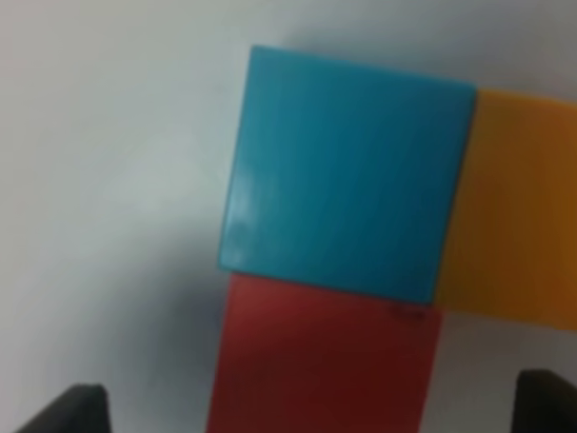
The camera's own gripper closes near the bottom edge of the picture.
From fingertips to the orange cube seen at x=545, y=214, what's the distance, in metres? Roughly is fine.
Around 0.06 m.

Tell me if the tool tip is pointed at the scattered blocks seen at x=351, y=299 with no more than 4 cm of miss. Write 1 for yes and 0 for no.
1

